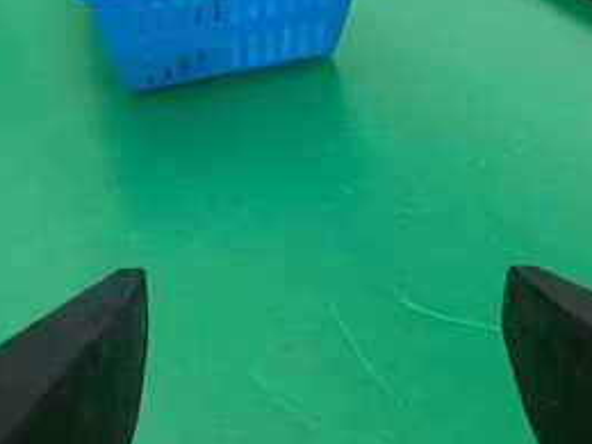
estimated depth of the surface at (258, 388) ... 21 cm.
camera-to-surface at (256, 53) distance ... 29 cm.
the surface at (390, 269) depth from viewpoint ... 24 cm.
